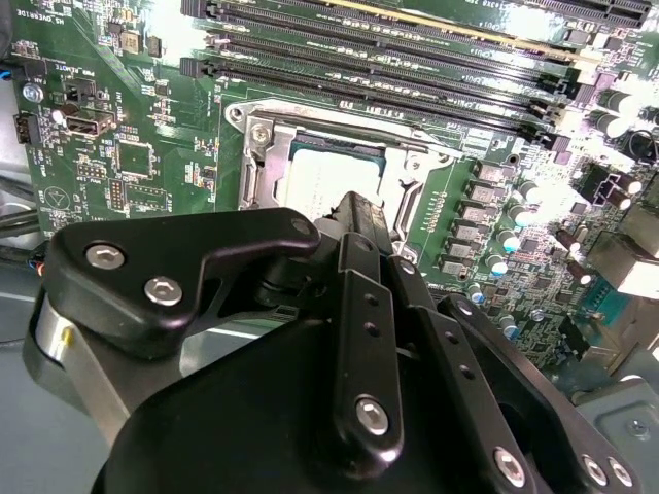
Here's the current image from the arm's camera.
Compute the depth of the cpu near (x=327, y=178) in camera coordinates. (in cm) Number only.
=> 18.4
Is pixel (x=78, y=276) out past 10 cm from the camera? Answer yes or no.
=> no
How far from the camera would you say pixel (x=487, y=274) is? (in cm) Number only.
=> 21.8
